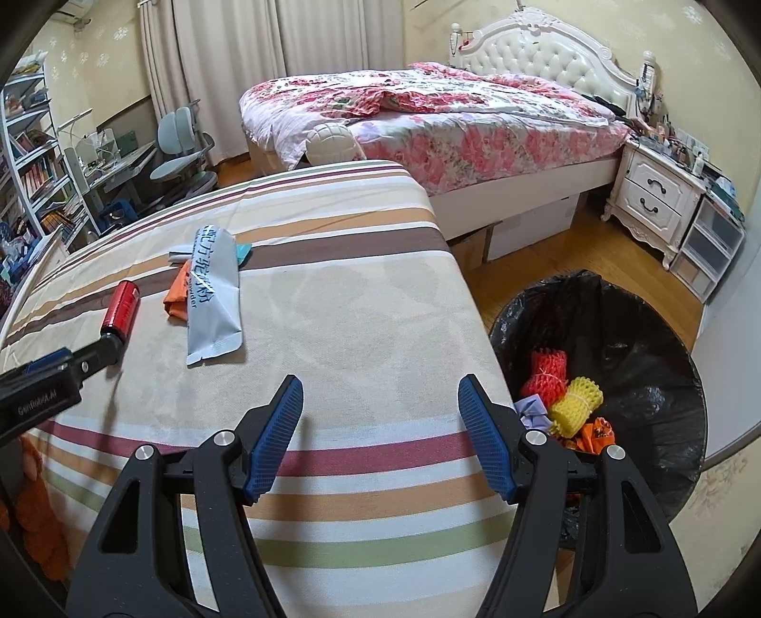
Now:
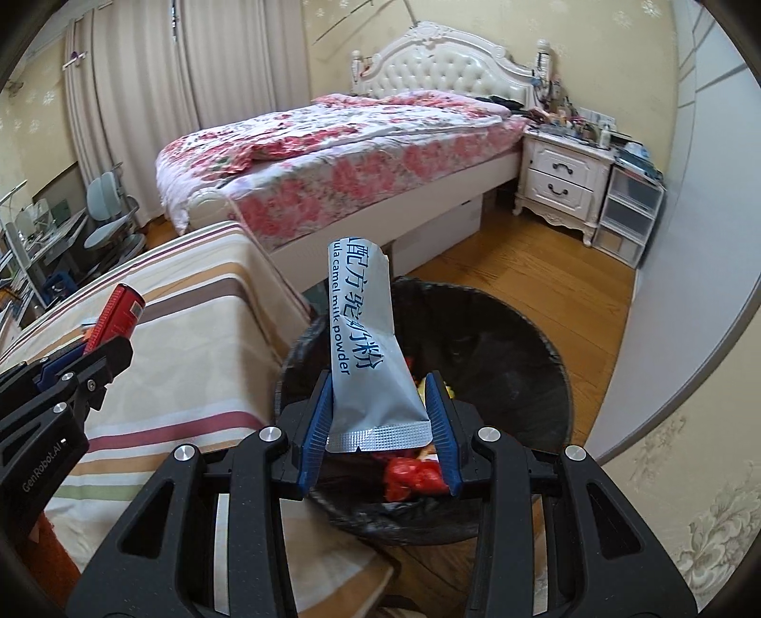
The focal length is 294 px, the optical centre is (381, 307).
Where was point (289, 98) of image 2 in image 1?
[382, 60]
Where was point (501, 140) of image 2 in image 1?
[606, 144]
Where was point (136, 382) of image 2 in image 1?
[302, 360]
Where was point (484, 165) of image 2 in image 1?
[588, 165]
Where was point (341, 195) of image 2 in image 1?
[465, 163]
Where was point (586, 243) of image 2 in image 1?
[665, 265]
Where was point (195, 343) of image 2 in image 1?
[412, 310]
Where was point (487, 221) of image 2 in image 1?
[577, 220]
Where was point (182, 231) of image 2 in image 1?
[291, 166]
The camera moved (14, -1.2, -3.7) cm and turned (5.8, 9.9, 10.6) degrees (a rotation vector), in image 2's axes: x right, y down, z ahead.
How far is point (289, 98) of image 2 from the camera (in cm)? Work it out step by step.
Match in image 1: (382, 60)
Lens distortion: too large to triangulate
Depth ≈ 238.9 cm
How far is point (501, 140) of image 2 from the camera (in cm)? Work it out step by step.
Match in image 1: (606, 144)
Lens distortion: too large to triangulate
Depth ≈ 117.1 cm
